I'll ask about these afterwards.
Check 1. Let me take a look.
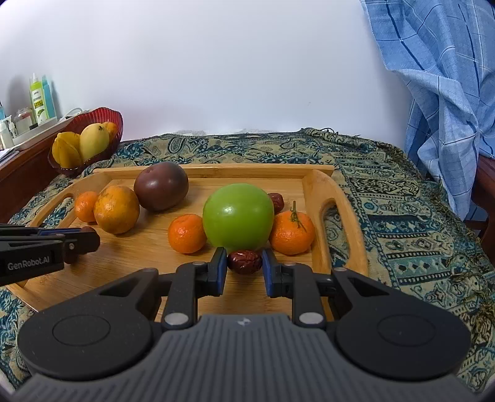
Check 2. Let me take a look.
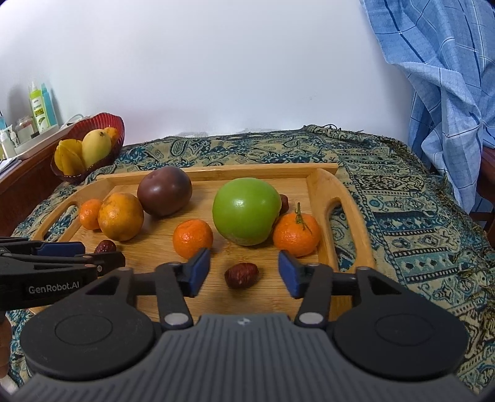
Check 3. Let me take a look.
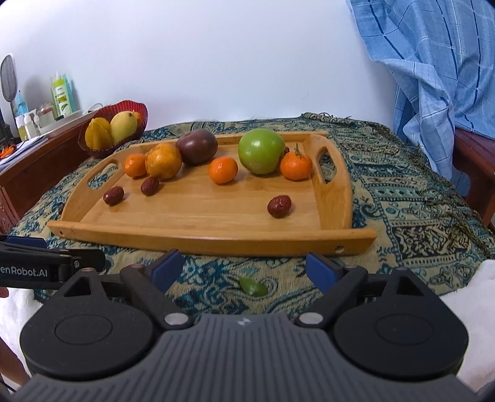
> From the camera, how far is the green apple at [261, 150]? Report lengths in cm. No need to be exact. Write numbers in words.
twenty-seven centimetres
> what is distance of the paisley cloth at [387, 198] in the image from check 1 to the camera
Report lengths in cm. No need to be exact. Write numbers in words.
twenty-six centimetres
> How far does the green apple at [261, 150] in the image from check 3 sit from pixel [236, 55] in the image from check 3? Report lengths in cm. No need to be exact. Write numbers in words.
fifty-one centimetres
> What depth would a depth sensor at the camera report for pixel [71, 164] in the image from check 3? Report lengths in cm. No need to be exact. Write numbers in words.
fifty-three centimetres
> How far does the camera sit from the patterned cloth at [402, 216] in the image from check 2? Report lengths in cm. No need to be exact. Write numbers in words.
twenty-two centimetres
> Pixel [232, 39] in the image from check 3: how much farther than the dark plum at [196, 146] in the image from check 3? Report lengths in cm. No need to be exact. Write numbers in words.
twenty-five centimetres
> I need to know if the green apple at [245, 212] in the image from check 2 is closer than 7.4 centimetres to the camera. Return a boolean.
false
